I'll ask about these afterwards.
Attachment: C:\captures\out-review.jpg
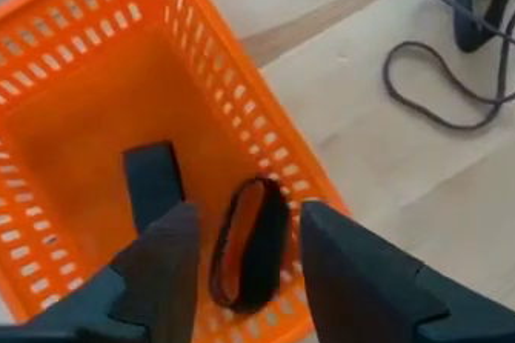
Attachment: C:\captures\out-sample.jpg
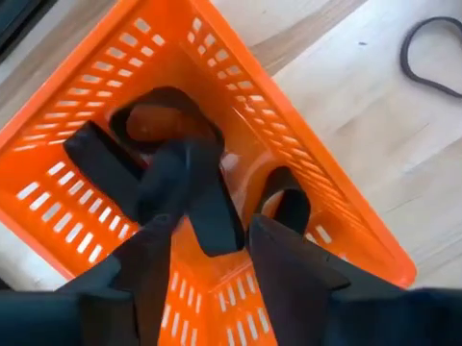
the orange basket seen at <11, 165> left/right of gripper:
Left
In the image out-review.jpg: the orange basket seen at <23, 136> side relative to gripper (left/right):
Left
